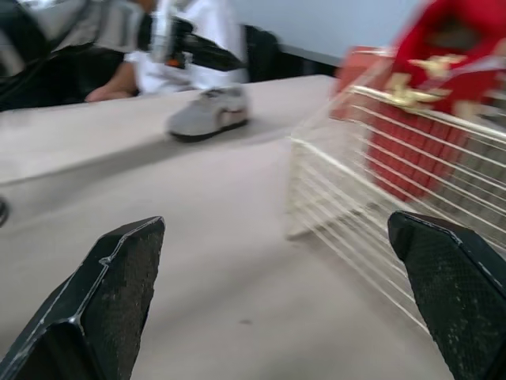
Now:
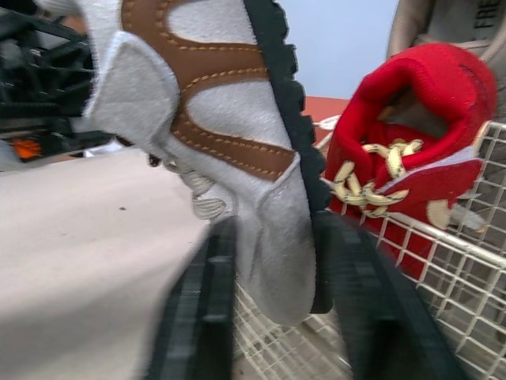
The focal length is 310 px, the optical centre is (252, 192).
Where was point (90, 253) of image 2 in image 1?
[176, 163]
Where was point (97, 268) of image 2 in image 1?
[184, 173]
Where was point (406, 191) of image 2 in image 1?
[450, 89]
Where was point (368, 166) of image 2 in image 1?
[422, 76]
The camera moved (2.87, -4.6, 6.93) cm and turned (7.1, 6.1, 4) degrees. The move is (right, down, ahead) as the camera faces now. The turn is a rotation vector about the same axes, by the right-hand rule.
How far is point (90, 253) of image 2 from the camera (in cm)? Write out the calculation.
Same point in image 1: (176, 163)
Lens distortion: small
Corrected for the turn = (176, 163) rotated by (-7.1, -6.1, -4) degrees = (140, 208)
Shift in x = 140 − 90 = 50 px
Pixels from centre = 140 − 252 = -112 px
Depth = (focal length × move right − pixels from centre × move ahead) / shift = (310 × 2.87 − (-112) × 6.93) / 50 = (889.7 − (-776.16)) / 50 = 1665.86 / 50 = 33.3 cm
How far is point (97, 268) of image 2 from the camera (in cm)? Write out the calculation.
Same point in image 1: (184, 173)
Lens distortion: small
Corrected for the turn = (184, 173) rotated by (-7.1, -6.1, -4) degrees = (148, 218)
Shift in x = 148 − 97 = 51 px
Pixels from centre = 148 − 252 = -104 px
Depth = (focal length × move right − pixels from centre × move ahead) / shift = (310 × 2.87 − (-104) × 6.93) / 51 = (889.7 − (-720.72)) / 51 = 1610.42 / 51 = 31.6 cm
